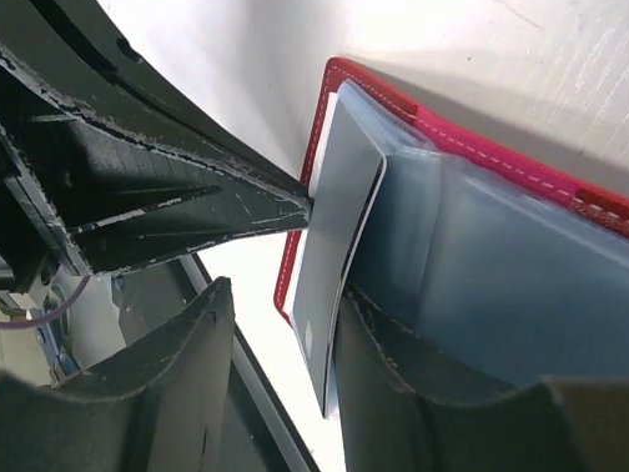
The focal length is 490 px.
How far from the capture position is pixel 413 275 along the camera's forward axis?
0.422 ft

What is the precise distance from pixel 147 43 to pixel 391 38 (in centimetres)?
22.3

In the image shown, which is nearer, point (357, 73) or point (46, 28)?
point (46, 28)

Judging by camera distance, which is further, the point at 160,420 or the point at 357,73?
the point at 357,73

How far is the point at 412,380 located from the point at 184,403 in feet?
0.117

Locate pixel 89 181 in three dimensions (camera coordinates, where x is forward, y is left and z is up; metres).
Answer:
(0.157, 0.075, 0.018)

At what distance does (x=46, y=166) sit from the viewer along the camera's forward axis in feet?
0.459

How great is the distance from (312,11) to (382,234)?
0.294 feet

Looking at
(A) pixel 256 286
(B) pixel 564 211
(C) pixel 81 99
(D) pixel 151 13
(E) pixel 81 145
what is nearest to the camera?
(B) pixel 564 211

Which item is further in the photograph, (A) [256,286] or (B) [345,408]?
(A) [256,286]

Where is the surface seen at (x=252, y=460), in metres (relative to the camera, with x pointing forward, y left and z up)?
(0.240, 0.031, -0.111)

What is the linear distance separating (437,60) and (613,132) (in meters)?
0.049

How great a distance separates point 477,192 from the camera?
0.112 meters

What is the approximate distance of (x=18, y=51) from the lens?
0.365ft

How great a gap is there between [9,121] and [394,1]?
11.2 centimetres

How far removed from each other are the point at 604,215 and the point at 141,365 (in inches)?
3.66

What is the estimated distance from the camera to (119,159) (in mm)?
150

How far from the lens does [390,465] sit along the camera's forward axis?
0.226 feet

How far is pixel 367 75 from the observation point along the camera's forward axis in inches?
5.87

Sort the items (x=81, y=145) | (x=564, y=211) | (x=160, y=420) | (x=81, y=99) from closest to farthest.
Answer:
(x=160, y=420), (x=564, y=211), (x=81, y=99), (x=81, y=145)

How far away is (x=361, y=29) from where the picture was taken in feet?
0.501

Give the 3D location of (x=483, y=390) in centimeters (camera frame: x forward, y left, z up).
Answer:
(7.0, -2.4, -2.2)

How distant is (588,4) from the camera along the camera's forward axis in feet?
0.330
